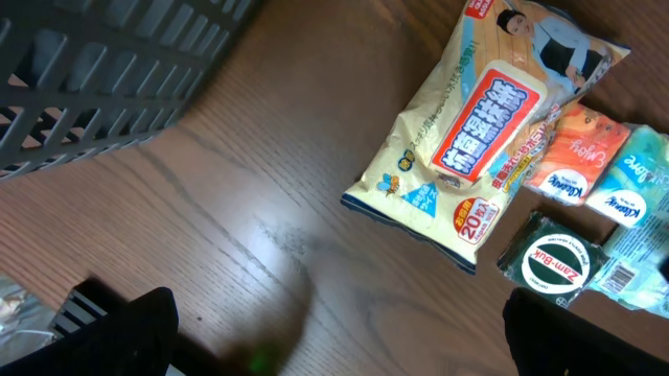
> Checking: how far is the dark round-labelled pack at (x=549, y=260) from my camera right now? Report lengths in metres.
0.29 m
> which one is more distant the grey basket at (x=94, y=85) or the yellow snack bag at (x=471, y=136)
The yellow snack bag
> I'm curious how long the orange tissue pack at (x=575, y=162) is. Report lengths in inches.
3 in
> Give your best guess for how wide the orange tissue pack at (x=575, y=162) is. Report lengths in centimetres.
5 cm
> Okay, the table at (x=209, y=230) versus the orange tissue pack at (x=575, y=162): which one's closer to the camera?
The orange tissue pack
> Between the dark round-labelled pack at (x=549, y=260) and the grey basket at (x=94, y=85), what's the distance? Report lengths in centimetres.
35 cm
